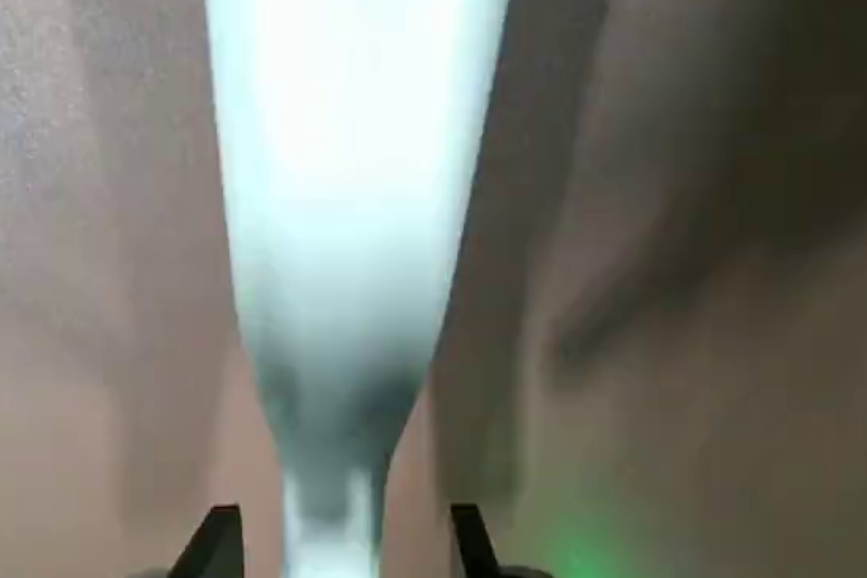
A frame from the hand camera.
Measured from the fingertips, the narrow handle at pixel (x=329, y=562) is two centimetres away.
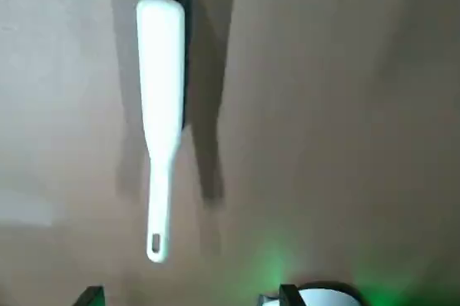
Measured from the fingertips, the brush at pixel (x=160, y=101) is nineteen centimetres away.
